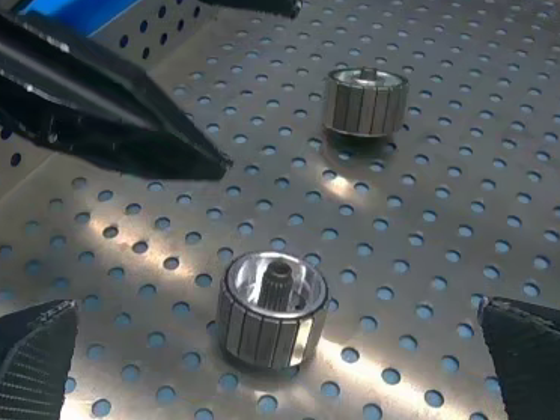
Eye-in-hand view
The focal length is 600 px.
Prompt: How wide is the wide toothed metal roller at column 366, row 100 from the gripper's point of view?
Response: 1.5 inches.

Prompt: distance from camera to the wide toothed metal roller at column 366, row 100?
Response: 10.9 inches.

